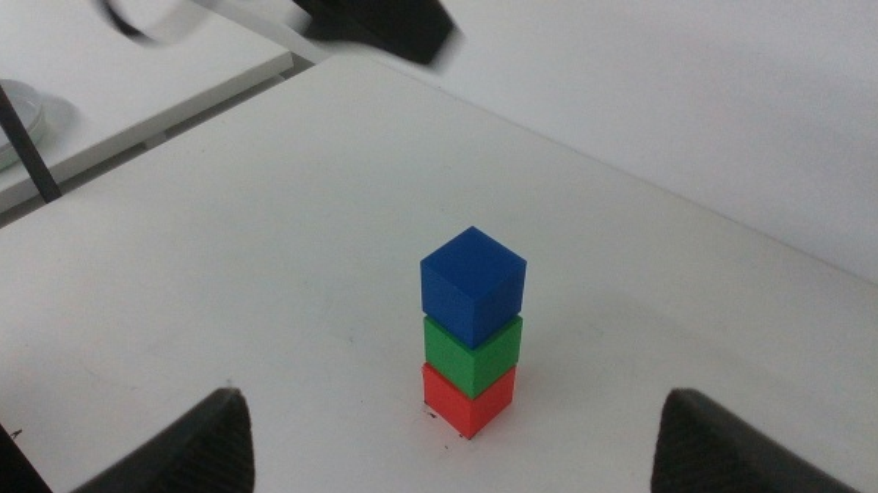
(1) How far am I from the green cube at <467, 366>, measured at the fingertips? Tell me briefly.
Solution: The green cube at <467, 366> is 0.334 metres away.
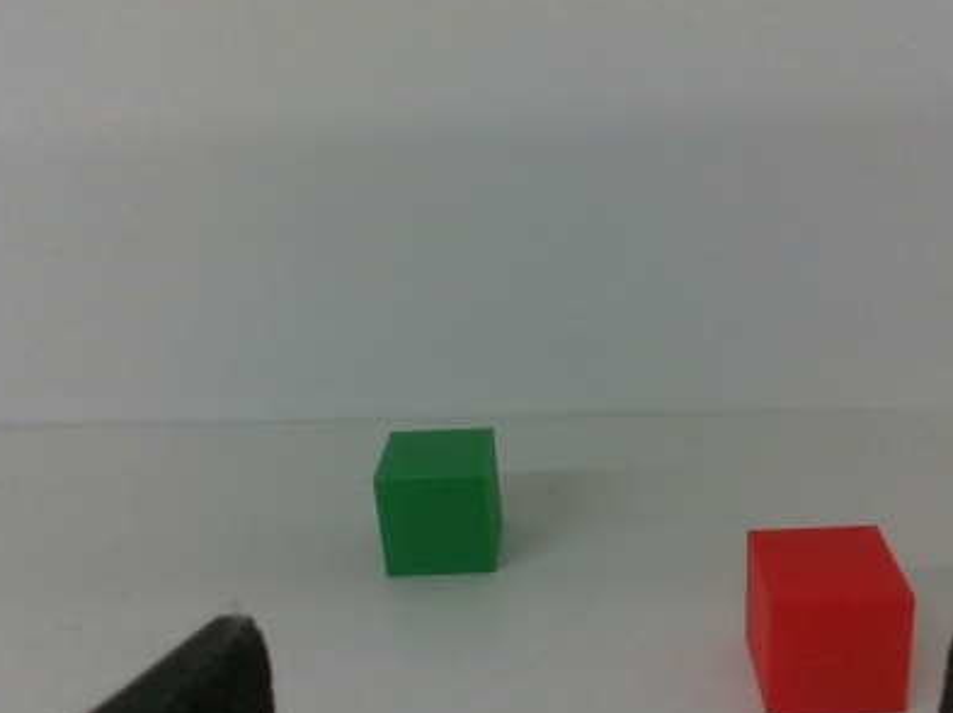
(2) How far am I from the red cube at <830, 600>, measured at the fingertips? Tell me briefly.
Solution: The red cube at <830, 600> is 0.274 metres away.
